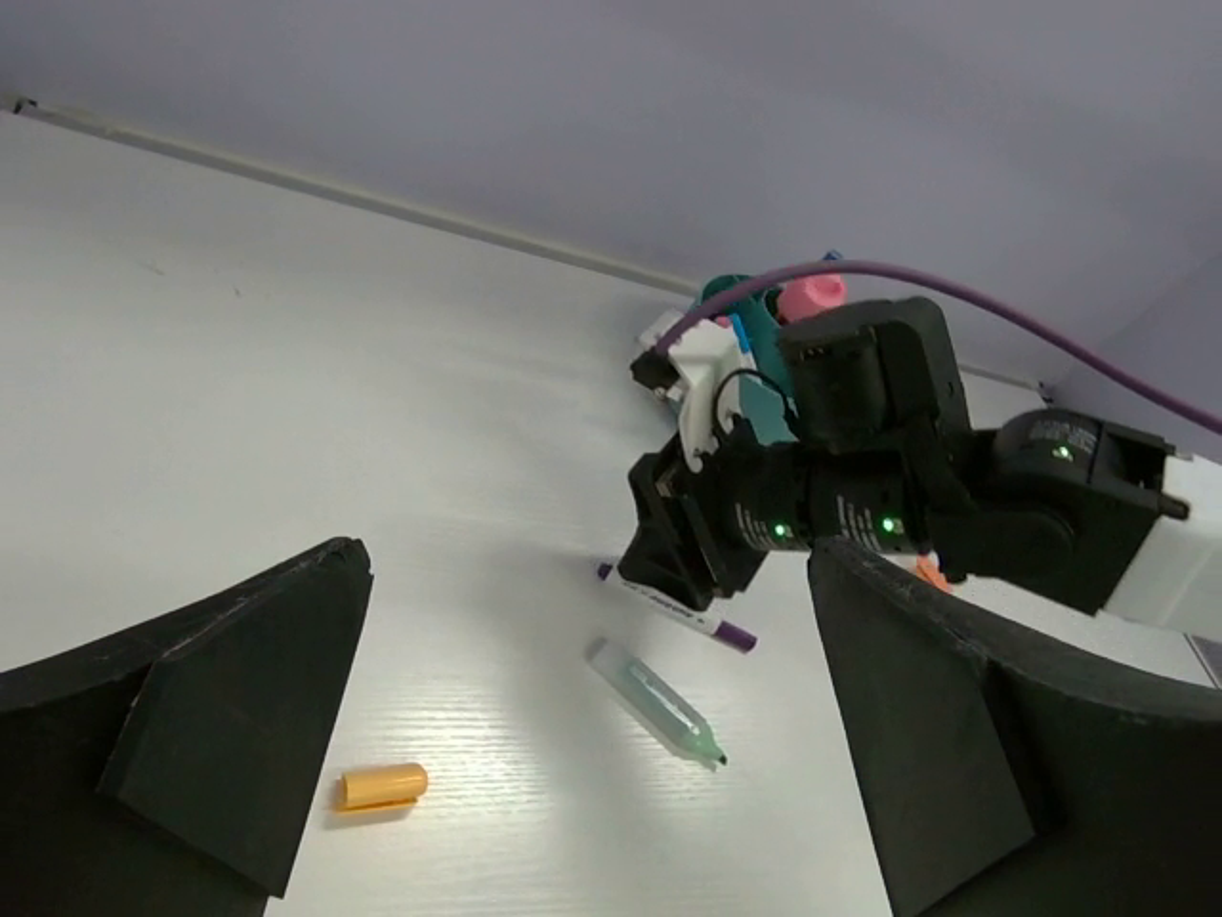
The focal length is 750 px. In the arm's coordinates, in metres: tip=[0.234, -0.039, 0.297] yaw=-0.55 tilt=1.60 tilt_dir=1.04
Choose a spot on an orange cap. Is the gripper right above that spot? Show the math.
Orange cap: at (384, 788)
Where the gripper would land: (370, 870)
Error right in the picture ≈ -0.002 m
Error up in the picture ≈ 0.033 m
Picture right, in the arm's axes = (cos(yaw), sin(yaw)) = (cos(-0.55), sin(-0.55)) = (0.853, -0.523)
Picture up, in the arm's axes = (-sin(yaw), cos(yaw)) = (0.523, 0.853)
Move = error right * picture right + error up * picture up = -0.002 * (0.853, -0.523) + 0.033 * (0.523, 0.853) = (0.016, 0.029) m
Goal = tip + move = (0.234, -0.039) + (0.016, 0.029) = (0.250, -0.010) m
Distance to move = sqrt(0.016^2 + 0.029^2) = 0.033 m
Lined up (within 0.02 m)? 0.033 >= 0.02, so no
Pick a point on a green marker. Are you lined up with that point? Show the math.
Green marker: at (631, 677)
Where the gripper would land: (370, 870)
Error right in the picture ≈ 0.133 m
Error up in the picture ≈ 0.118 m
Picture right, in the arm's axes = (cos(yaw), sin(yaw)) = (cos(-0.55), sin(-0.55)) = (0.853, -0.523)
Picture up, in the arm's axes = (-sin(yaw), cos(yaw)) = (0.523, 0.853)
Move = error right * picture right + error up * picture up = 0.133 * (0.853, -0.523) + 0.118 * (0.523, 0.853) = (0.175, 0.031) m
Goal = tip + move = (0.234, -0.039) + (0.175, 0.031) = (0.409, -0.008) m
Distance to move = sqrt(0.175^2 + 0.031^2) = 0.178 m
Lined up (within 0.02 m)? 0.178 >= 0.02, so no
